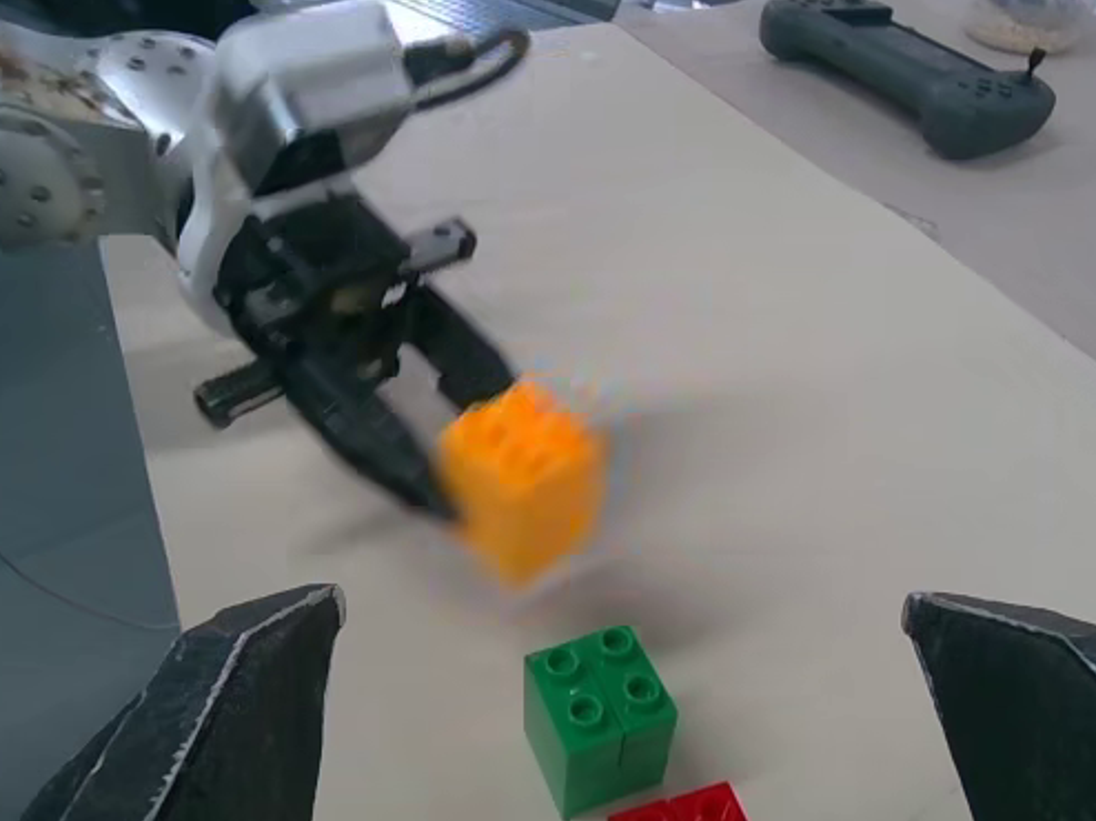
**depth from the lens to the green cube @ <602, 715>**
21.5 centimeters

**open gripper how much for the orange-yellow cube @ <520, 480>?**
4.8 centimeters

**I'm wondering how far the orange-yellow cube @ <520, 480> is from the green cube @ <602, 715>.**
6.2 centimeters

